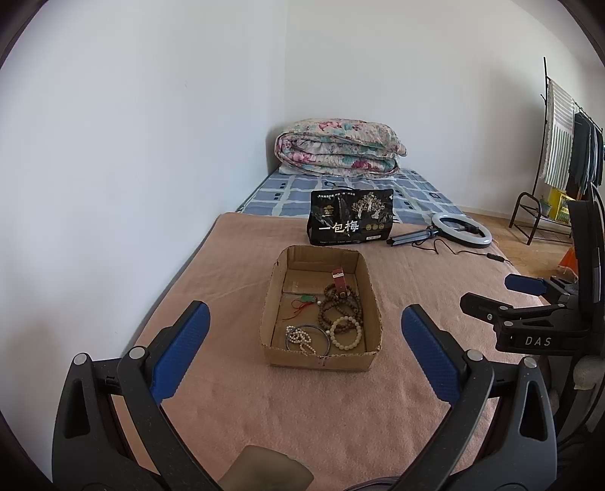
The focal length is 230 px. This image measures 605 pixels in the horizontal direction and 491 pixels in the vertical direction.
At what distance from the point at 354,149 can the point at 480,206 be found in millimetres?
1485

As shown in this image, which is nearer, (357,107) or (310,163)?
(310,163)

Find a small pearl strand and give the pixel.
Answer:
(300,335)

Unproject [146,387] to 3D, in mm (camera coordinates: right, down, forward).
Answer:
(-46, 44, 46)

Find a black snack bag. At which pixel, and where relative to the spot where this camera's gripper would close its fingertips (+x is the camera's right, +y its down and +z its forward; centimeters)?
(351,217), offset (12.8, -9.0, 47.9)

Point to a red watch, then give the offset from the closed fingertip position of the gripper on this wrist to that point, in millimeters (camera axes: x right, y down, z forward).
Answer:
[339,281], offset (65, 44, 278)

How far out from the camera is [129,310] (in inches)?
13.07

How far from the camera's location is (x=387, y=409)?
24.8 cm

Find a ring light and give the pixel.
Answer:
(461, 229)

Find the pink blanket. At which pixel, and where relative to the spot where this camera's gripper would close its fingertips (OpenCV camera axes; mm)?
[235, 407], offset (-95, 202, 120)

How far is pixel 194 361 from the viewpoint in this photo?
30.9 centimetres

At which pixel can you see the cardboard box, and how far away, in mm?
(321,360), 281 mm

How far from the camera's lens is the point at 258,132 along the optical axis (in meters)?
1.030

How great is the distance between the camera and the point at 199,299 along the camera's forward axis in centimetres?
42.9

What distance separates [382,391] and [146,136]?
0.595 metres

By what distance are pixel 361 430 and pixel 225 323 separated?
11.45 inches

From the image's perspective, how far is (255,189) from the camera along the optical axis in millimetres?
1099

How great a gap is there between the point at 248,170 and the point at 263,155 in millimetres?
271

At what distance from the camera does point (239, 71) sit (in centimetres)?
68.2

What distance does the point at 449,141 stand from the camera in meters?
1.493

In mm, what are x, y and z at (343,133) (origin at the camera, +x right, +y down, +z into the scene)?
(216, -558, 1149)

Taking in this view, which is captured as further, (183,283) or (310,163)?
(310,163)

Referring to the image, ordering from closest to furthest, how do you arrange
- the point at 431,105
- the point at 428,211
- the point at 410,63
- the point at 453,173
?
the point at 428,211, the point at 410,63, the point at 431,105, the point at 453,173
